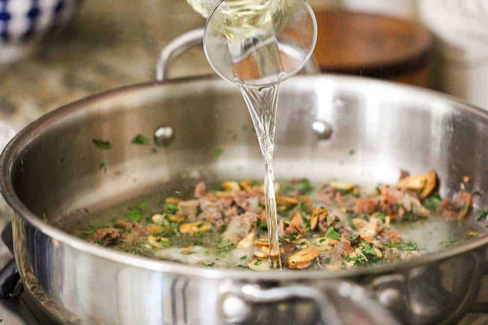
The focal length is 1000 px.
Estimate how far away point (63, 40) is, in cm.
103.0
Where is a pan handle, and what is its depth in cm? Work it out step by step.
Location: (198, 40)
Endpoints: (161, 50), (314, 59)
Apparent size = √((314 - 161)² + (59 - 50)²) = 153 px
Physical size ≈ 10.5 cm
Depth = focal length × physical size / apparent size = 1000 × 10.5 / 153 = 68.6 cm
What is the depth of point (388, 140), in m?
0.71
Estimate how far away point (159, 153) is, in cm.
70.9
